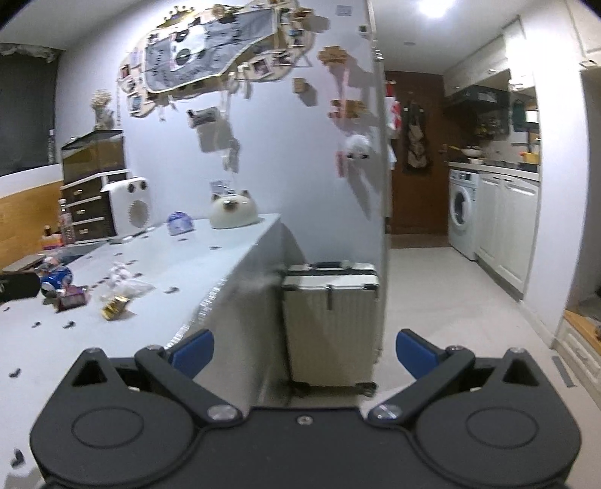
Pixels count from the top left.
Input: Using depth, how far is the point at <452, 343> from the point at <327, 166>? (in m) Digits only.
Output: 1.11
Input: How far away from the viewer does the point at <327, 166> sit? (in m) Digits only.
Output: 1.03
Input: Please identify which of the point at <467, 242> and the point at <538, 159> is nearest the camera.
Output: point at <538, 159>
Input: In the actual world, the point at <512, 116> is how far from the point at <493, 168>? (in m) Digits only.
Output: 0.78
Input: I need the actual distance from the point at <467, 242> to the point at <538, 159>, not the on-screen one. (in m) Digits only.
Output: 1.22
